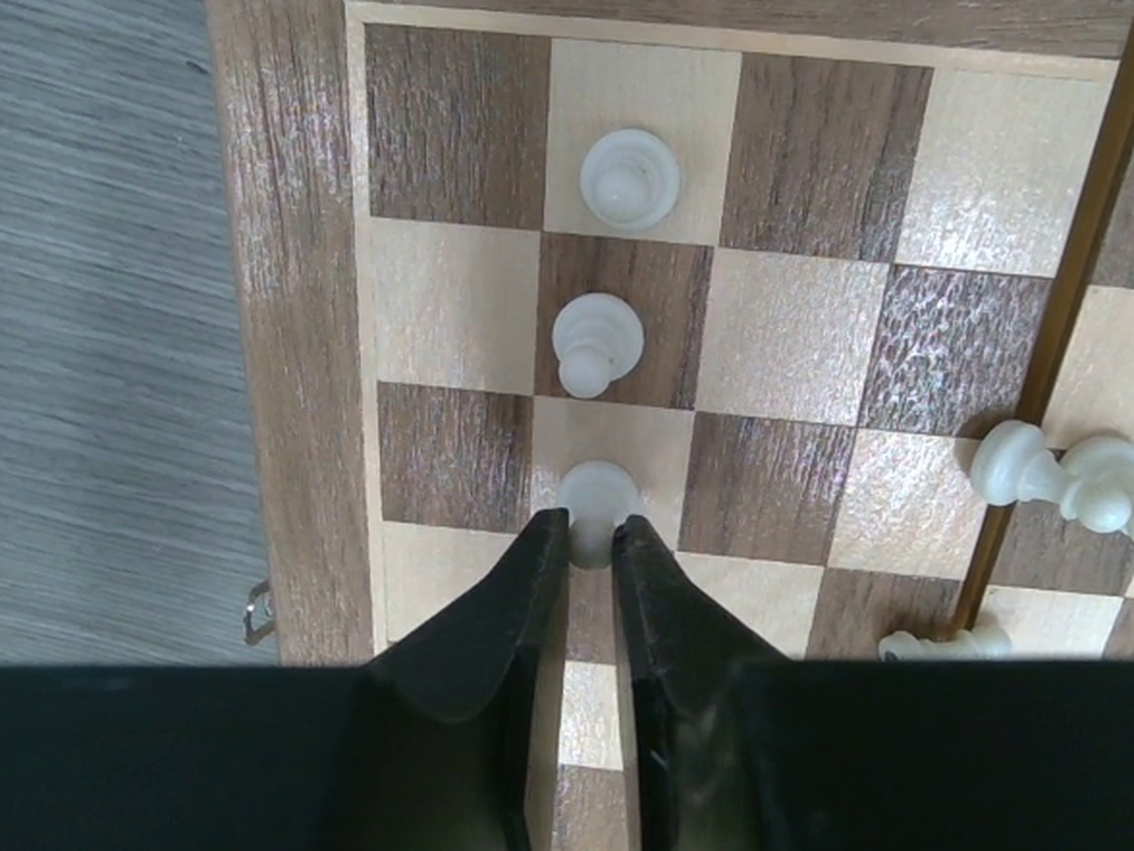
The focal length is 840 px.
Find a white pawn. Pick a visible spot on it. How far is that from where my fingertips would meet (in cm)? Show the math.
Where the fingertips would meet: pixel (585, 526), depth ≈ 14.9 cm
White pawn: pixel (598, 336), depth ≈ 14.2 cm
Ahead = object depth − fingertip depth = 14.2 − 14.9 = -0.7 cm
Right of the fingertips ≈ 0.2 cm
Down from the fingertips ≈ -3.3 cm
Total distance = √(ahead² + right² + down²) = √((-0.7)² + 0.2² + (-3.3)²) = 3.4 cm
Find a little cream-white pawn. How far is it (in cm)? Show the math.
Pixel: (1092, 483)
Opposite edges: (1072, 519), (1095, 439)
Size in pixels = √((1095 − 1072)² + (519 − 439)²) = 83 px
Real size ≈ 1.5 cm
Depth = focal length × real size ÷ size in pixels = 840 × 1.5 ÷ 83 = 15.2 cm
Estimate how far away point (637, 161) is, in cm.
13.2
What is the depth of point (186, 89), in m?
0.16
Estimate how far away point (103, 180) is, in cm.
17.0
